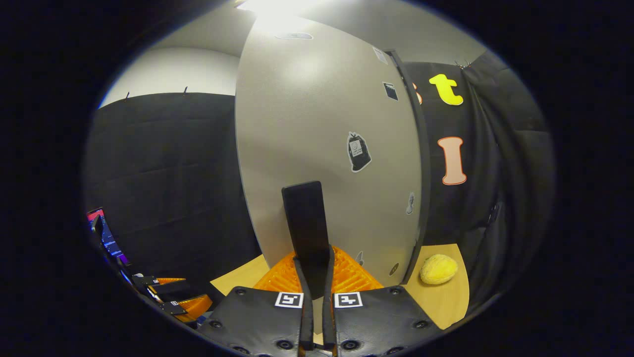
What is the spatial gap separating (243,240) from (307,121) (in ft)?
3.832

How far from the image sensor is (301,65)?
0.135 m

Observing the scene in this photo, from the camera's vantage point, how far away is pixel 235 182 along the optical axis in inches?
38.75

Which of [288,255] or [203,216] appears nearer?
[288,255]

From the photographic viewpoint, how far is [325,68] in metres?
0.146

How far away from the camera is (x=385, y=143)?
0.208 meters

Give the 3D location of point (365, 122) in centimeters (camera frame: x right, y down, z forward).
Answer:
(6.0, -8.6, 18.3)

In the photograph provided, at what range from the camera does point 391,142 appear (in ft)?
0.715

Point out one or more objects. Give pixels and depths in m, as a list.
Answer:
- black door handle (307, 223): 0.119 m

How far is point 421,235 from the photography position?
1.017 feet

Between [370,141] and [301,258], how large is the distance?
0.169 meters

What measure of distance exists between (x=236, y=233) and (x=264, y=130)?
1.126 m

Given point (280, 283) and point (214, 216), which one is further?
point (214, 216)

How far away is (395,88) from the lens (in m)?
0.231

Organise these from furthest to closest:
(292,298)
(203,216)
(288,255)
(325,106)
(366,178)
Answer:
1. (203,216)
2. (366,178)
3. (325,106)
4. (288,255)
5. (292,298)

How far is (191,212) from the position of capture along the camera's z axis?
2.590 ft

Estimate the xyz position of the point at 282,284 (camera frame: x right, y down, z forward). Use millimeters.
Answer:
(-23, 75, 81)

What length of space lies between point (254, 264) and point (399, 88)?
1069 millimetres
